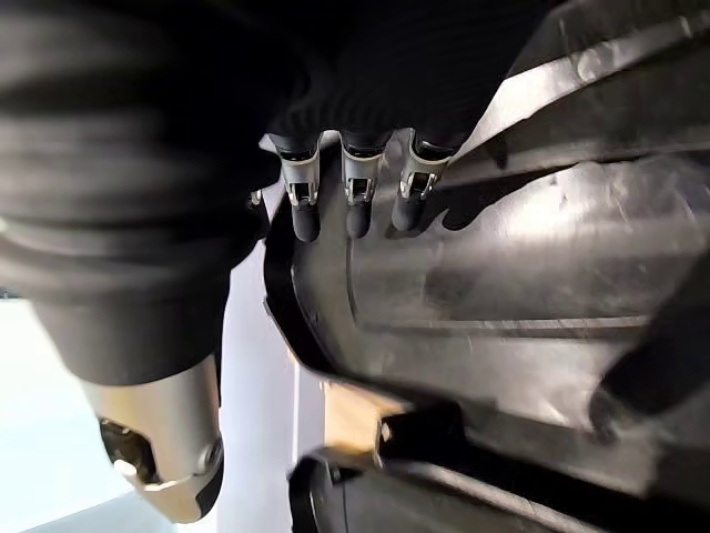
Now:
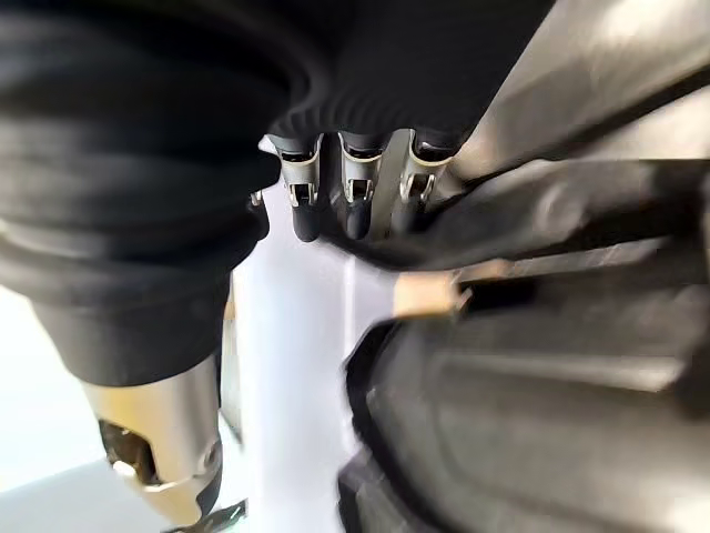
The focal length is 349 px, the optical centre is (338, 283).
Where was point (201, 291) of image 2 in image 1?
on the gripper
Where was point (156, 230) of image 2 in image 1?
on the gripper
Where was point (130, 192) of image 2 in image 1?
on the gripper
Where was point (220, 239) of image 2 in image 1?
on the gripper
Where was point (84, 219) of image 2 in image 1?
on the gripper
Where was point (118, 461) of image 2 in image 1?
on the gripper
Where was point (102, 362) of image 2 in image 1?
on the gripper
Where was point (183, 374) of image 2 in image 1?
on the gripper
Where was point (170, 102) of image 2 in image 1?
on the gripper
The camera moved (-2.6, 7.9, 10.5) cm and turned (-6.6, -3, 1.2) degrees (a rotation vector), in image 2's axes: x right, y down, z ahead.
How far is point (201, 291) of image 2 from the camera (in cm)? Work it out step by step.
Same point in image 1: it moves with the camera, so can't triangulate
Estimated depth: about 5.8 cm
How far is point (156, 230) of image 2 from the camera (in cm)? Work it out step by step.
Same point in image 1: it moves with the camera, so can't triangulate
Estimated depth: about 5.0 cm
